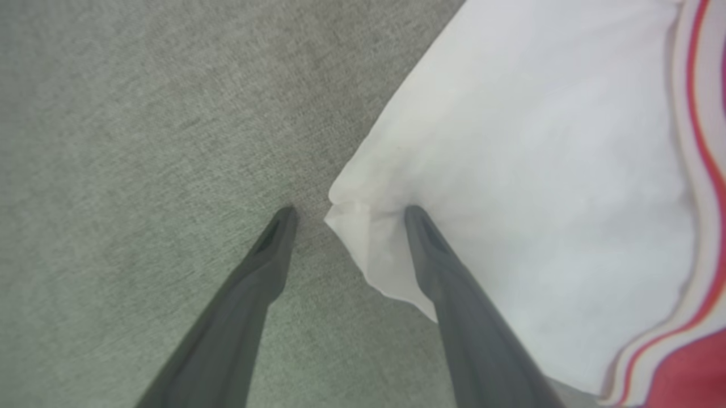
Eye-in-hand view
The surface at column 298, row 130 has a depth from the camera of 0.10 m.
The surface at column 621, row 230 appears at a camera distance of 0.10 m.
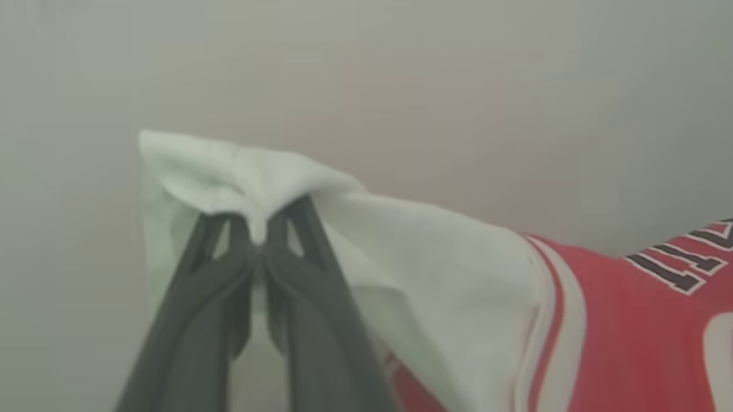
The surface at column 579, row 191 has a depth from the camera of 0.52 m.
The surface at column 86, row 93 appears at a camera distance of 0.31 m.
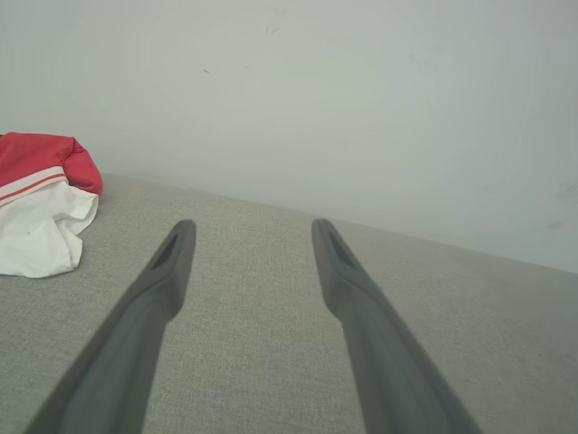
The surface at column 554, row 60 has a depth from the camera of 0.56 m.
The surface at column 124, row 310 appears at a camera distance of 0.07 m.
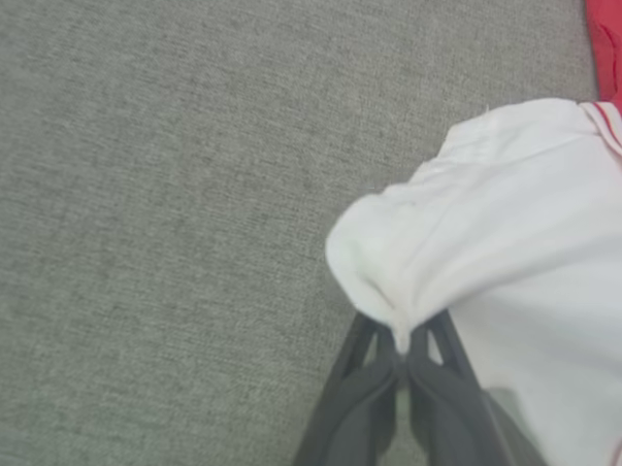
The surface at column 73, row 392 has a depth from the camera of 0.14 m.
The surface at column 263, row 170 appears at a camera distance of 0.17 m.
